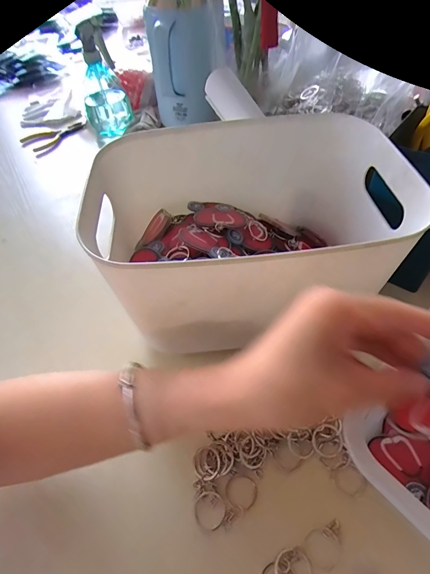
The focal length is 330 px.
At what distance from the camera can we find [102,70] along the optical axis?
0.596 metres

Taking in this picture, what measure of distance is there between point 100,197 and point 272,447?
0.836 feet

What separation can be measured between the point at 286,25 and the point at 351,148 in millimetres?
311

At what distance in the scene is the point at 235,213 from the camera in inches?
13.61

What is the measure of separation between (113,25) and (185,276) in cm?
135.5

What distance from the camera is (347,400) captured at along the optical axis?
17.1cm

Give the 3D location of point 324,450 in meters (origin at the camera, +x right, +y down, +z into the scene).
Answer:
(0.090, 0.134, 0.271)

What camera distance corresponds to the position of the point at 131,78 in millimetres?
620

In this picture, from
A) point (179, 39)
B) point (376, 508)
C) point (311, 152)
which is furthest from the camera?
point (179, 39)

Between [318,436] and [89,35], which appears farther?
[89,35]

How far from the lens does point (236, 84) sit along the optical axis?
0.421 m

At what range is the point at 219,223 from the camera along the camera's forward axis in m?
0.323

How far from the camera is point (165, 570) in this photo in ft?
0.810

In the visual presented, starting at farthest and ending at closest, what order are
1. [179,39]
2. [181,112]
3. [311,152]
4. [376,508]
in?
[181,112] → [179,39] → [311,152] → [376,508]

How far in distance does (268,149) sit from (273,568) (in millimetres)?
361

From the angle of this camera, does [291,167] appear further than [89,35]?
No

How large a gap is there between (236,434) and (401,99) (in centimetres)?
41.0

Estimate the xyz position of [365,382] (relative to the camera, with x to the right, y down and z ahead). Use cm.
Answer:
(7.9, 5.0, 17.4)

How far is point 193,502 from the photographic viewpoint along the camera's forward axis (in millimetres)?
257

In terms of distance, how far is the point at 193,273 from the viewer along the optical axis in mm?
219

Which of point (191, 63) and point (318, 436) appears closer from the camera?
point (318, 436)

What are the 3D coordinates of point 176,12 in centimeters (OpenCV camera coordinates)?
(-5.9, -41.8, 50.5)

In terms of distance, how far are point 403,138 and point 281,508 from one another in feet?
1.150
